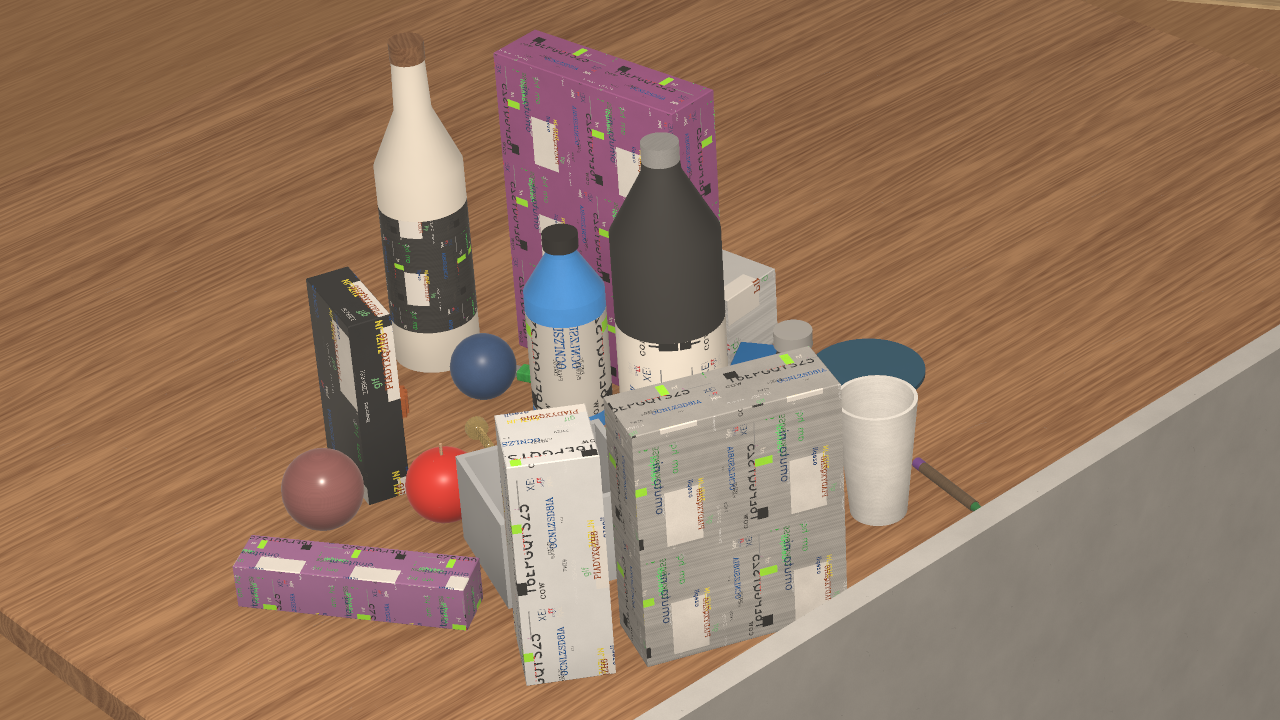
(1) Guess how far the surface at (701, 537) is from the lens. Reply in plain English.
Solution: The distance from the camera to the surface at (701, 537) is 2.47m.
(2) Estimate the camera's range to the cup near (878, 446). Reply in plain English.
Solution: The cup near (878, 446) has a depth from the camera of 2.60m.
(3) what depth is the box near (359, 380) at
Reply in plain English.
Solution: Looking through the camera, the box near (359, 380) is about 2.65m away.
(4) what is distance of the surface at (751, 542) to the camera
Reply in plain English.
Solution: In this image, the depth of the surface at (751, 542) is roughly 2.49m.
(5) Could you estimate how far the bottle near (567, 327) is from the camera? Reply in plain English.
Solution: Looking through the camera, the bottle near (567, 327) is about 2.73m away.
